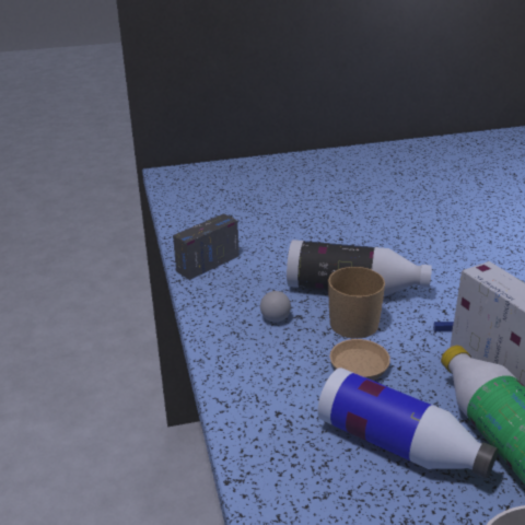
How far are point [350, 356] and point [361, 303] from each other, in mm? 64mm
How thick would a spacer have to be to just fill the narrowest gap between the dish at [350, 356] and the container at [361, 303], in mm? 17mm
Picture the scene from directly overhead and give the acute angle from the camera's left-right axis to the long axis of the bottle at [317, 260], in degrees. 12 degrees
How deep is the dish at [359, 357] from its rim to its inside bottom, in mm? 10mm
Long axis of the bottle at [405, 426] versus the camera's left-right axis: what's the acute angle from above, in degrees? 35 degrees
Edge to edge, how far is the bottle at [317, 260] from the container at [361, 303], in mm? 15mm
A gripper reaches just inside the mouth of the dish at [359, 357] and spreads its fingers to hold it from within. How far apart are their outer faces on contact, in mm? 65mm
